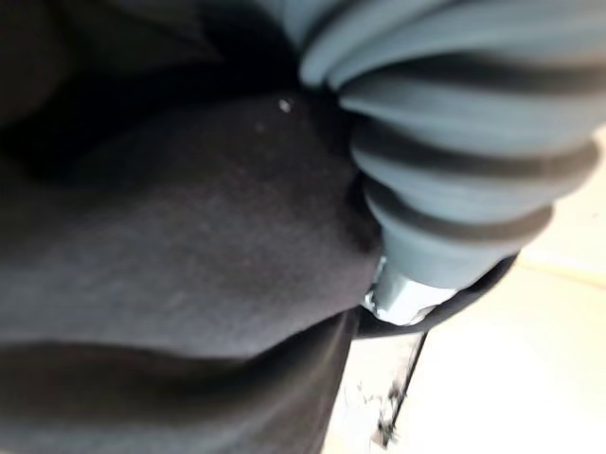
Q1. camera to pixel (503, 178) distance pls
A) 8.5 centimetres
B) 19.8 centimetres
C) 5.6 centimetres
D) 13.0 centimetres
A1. C)

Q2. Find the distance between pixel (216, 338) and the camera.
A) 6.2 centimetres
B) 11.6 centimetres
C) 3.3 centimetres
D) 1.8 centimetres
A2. A)

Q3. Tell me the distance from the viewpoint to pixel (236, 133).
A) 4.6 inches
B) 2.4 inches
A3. B)

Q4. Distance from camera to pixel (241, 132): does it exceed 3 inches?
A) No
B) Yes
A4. A)

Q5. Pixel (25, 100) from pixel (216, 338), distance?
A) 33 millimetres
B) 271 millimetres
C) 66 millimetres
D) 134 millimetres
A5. C)

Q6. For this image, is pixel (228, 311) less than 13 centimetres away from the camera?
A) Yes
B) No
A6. A)

